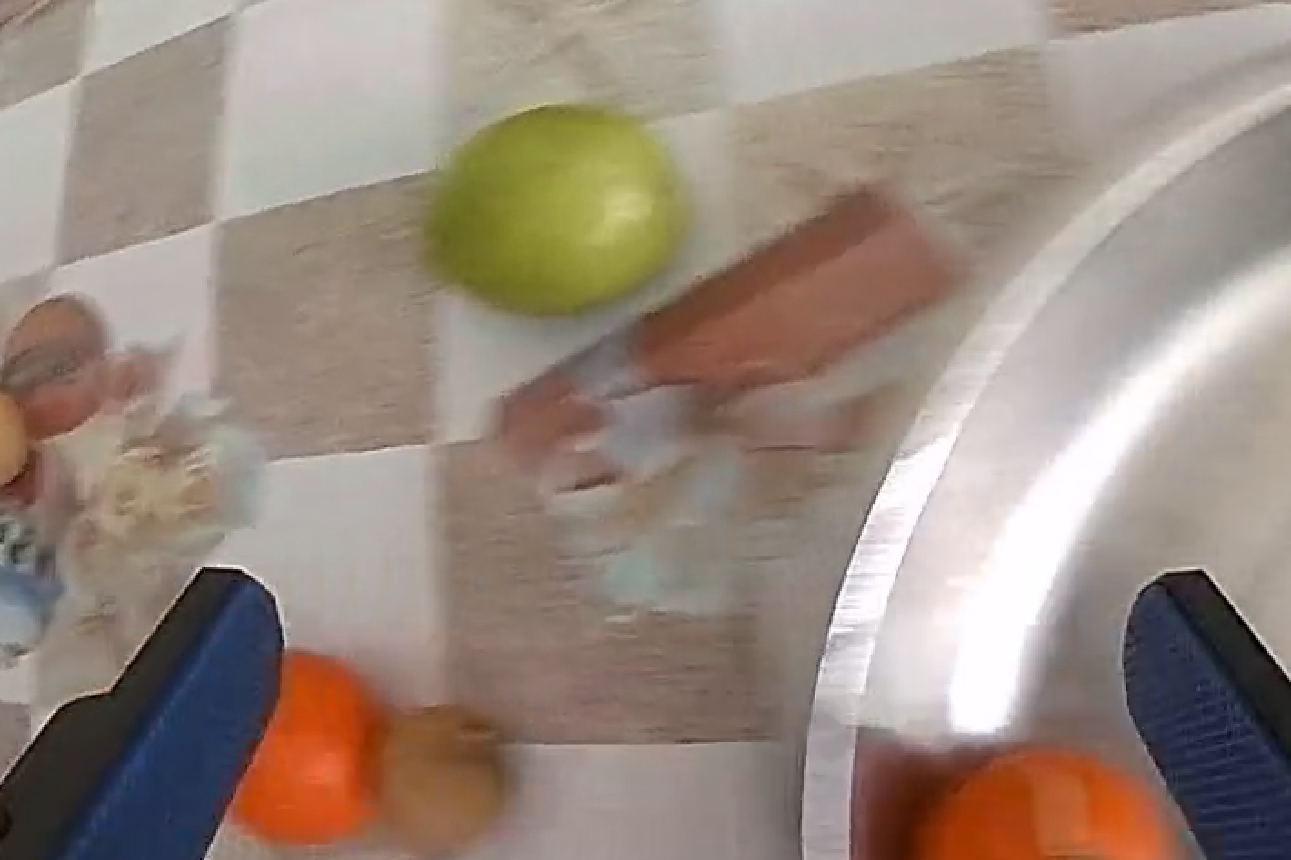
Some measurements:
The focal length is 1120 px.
### What is the distance between the camera and the green fruit located at (x=564, y=211)?
19 centimetres

### narrower than 3 centimetres, the green fruit located at (x=564, y=211)? Write 1 for yes and 0 for no.
0

### What is the depth value of the orange fruit located at (x=1048, y=859)?
13 centimetres

